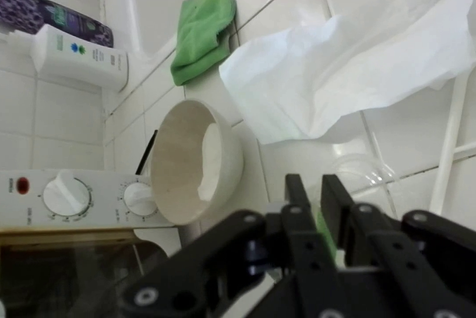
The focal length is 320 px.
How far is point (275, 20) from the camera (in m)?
0.345
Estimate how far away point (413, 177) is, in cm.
22.9
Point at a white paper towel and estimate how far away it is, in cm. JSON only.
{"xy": [310, 74], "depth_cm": 28.0}
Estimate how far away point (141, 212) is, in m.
0.347
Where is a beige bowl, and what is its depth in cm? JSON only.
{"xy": [176, 172], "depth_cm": 36.2}
